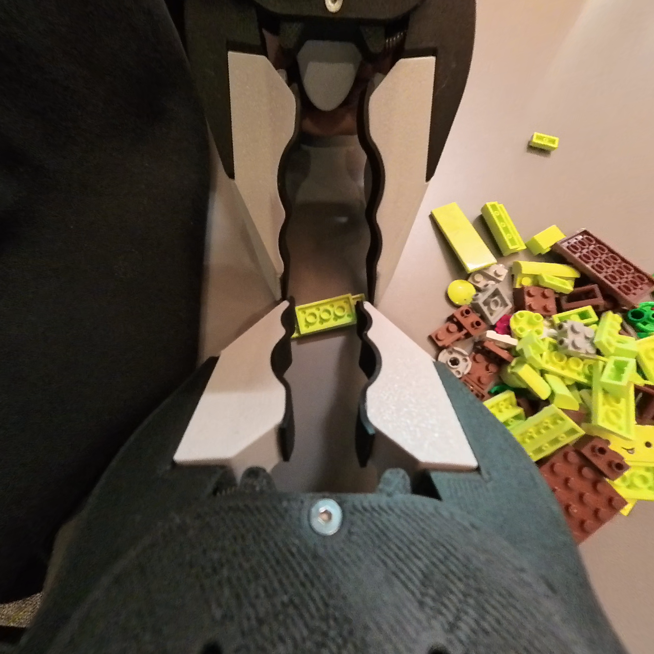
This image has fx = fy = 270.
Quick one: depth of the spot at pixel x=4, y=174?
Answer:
10 cm
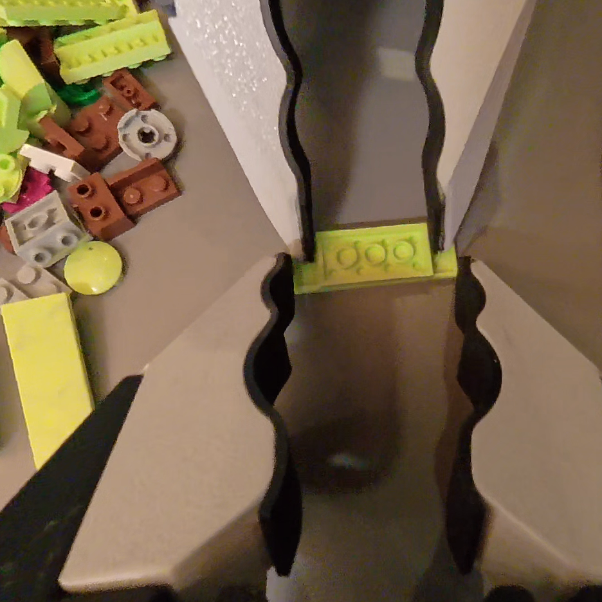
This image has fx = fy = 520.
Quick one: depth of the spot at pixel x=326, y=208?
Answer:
16 cm
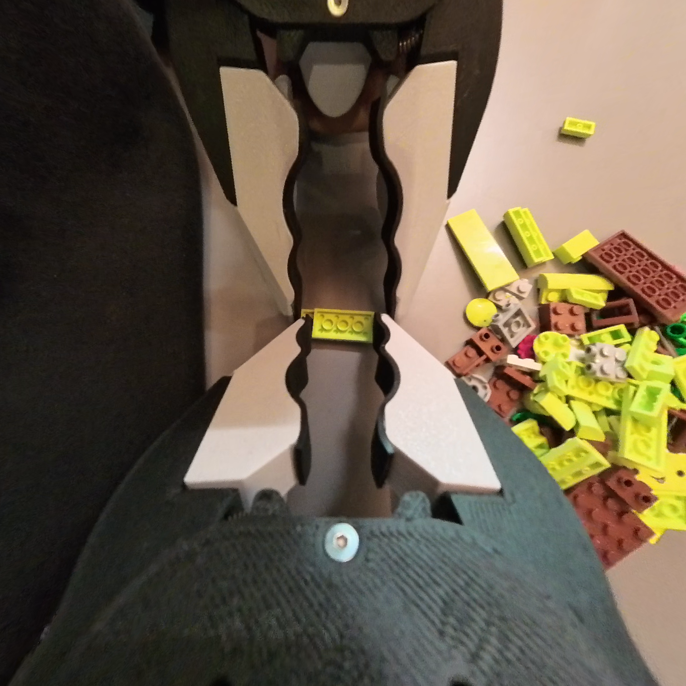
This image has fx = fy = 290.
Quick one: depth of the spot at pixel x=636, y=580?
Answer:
13 cm
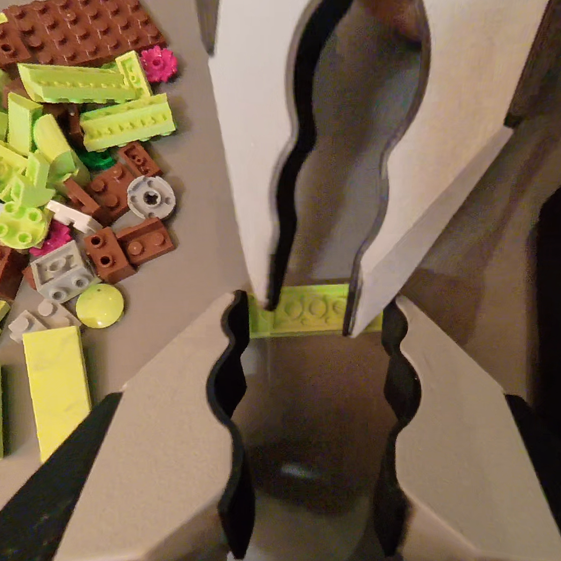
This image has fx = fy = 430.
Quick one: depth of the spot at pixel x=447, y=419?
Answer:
8 cm
